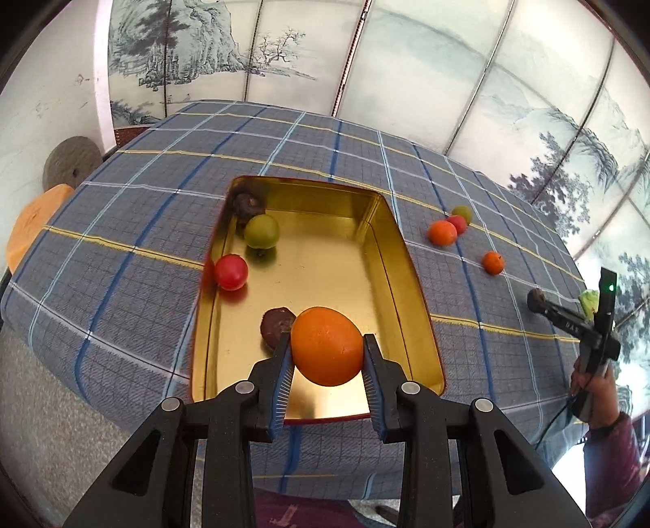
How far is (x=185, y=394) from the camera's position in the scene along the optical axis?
15.5 centimetres

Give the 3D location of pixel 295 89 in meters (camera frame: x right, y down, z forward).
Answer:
(-0.128, -0.776, 0.830)

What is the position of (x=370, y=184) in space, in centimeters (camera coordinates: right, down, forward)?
(7.3, -15.1, 39.2)

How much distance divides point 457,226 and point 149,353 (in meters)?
0.427

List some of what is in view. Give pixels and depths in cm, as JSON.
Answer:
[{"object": "tin", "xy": [246, 203], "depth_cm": 25.1}]

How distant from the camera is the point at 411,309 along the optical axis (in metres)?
0.217

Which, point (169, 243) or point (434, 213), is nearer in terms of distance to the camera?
point (169, 243)

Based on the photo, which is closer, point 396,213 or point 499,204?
point 396,213

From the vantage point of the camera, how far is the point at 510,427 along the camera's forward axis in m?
0.048

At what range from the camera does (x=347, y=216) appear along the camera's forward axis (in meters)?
0.315

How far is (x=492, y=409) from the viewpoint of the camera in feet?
0.187

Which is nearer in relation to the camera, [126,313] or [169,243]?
[126,313]

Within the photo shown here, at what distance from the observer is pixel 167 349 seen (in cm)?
17.2

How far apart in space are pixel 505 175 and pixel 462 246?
85.3cm

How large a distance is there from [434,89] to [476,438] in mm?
1051

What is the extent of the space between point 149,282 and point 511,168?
1.247 metres

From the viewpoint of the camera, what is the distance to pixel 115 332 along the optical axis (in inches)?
6.43

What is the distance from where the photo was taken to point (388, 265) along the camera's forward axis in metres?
0.266
